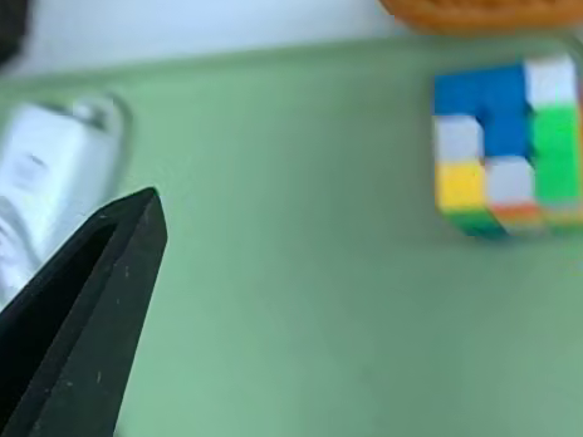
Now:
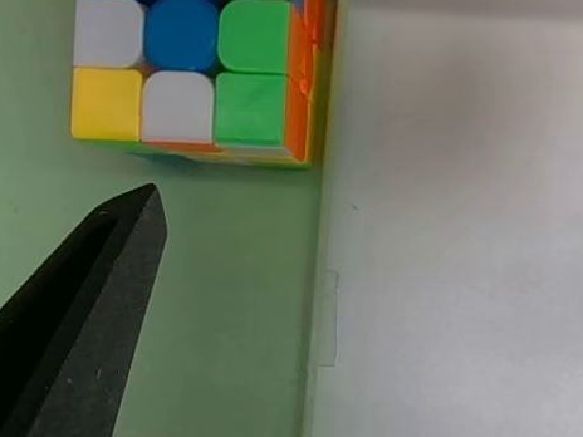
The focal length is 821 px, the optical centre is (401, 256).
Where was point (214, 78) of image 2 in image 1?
[531, 160]
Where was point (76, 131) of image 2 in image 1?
[442, 206]
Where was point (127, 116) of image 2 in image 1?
[477, 192]
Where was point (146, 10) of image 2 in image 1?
[482, 126]
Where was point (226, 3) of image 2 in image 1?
[533, 111]
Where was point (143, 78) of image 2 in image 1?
[484, 169]
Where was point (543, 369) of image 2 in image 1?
out of view
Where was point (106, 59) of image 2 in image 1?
[459, 157]
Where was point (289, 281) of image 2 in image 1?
out of view
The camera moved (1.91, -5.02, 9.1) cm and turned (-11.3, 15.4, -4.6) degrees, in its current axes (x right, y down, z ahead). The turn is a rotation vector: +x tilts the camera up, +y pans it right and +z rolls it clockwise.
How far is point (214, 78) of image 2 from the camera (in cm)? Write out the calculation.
Same point in image 1: (531, 160)
Lens distortion: small
Corrected for the turn = (531, 160) rotated by (11.3, -15.4, 4.6) degrees = (323, -7)
Shift in x = 323 - 214 = 109 px
Pixels from centre = 323 - 401 = -78 px
Depth = (focal length * move right - pixels from centre * move ahead) / shift = (821 * 1.91 - (-78) * 9.1) / 109 = (1568.11 - (-709.8)) / 109 = 2277.91 / 109 = 20.9 cm
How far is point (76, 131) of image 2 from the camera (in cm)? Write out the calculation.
Same point in image 1: (442, 206)
Lens distortion: small
Corrected for the turn = (442, 206) rotated by (11.3, -15.4, 4.6) degrees = (227, 30)
Shift in x = 227 - 76 = 151 px
Pixels from centre = 227 - 401 = -174 px
Depth = (focal length * move right - pixels from centre * move ahead) / shift = (821 * 1.91 - (-174) * 9.1) / 151 = (1568.11 - (-1583.4)) / 151 = 3151.51 / 151 = 20.9 cm
